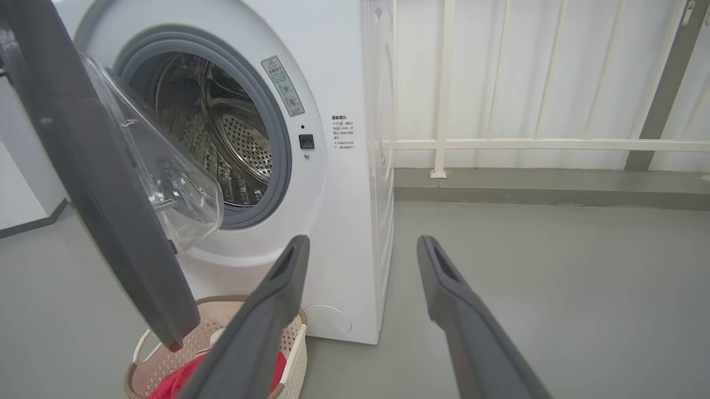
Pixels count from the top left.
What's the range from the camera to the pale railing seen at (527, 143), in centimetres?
116.5 cm

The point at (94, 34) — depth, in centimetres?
40.0 cm

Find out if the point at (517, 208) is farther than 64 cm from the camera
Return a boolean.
true

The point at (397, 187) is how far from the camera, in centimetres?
123.4 cm

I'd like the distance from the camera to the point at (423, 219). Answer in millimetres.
1101 mm

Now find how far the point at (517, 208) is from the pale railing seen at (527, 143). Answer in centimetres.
29.4 cm

